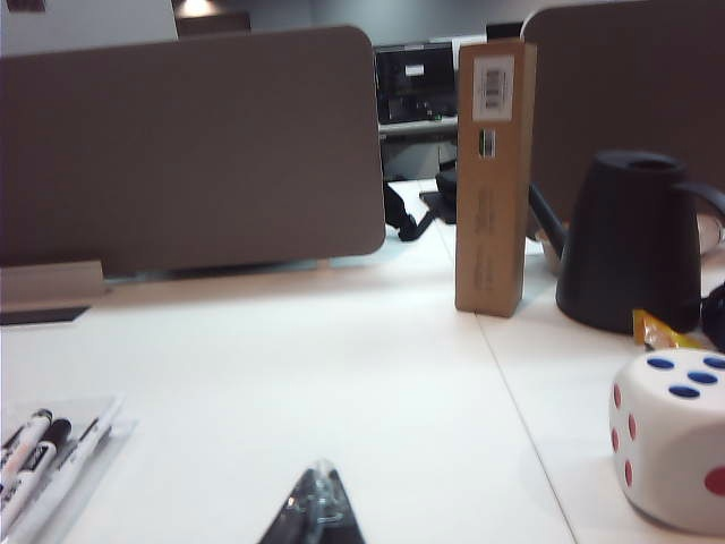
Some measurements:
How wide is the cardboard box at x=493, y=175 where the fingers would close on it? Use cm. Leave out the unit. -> 7.9
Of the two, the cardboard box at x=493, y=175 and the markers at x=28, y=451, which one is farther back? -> cardboard box
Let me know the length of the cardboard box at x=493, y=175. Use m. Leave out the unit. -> 0.290
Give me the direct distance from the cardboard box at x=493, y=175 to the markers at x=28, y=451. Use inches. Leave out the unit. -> 19.0
